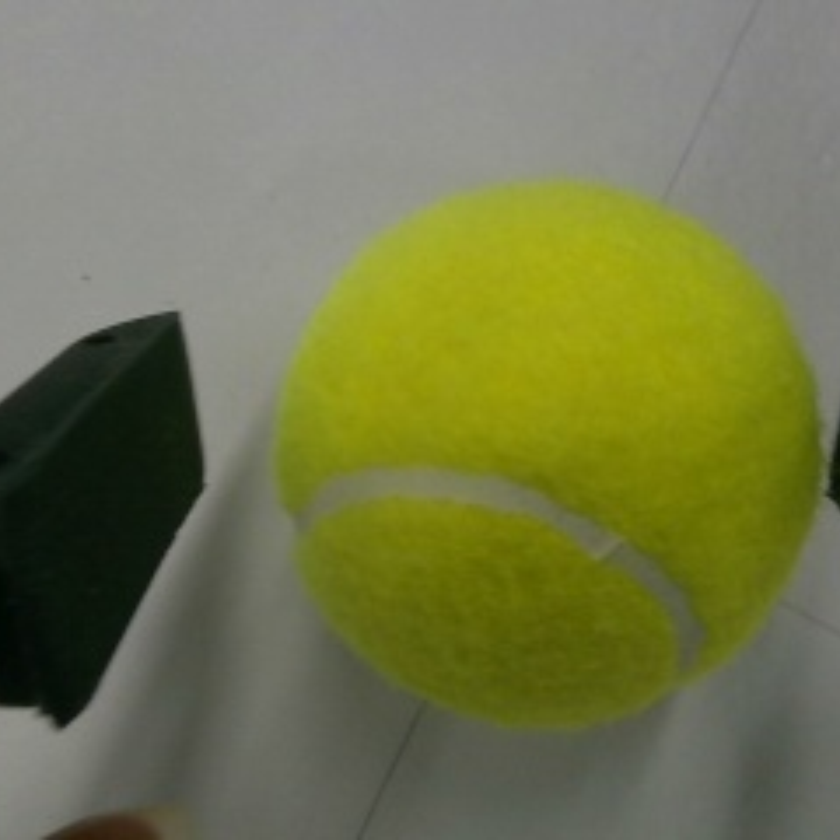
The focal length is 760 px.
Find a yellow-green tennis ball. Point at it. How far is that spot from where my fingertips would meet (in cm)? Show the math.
Where the fingertips would meet: pixel (502, 387), depth ≈ 10.8 cm
Yellow-green tennis ball: pixel (547, 453), depth ≈ 6.6 cm
Forward = object depth - fingertip depth = 6.6 - 10.8 = -4.2 cm
Right of the fingertips ≈ 0.2 cm
Down from the fingertips ≈ 0.7 cm
Straight-line distance = √(forward² + right² + down²) = √((-4.2)² + 0.2² + 0.7²) = 4.3 cm
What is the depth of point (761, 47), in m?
0.169
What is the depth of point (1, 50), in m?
0.134
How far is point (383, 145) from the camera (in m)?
0.144
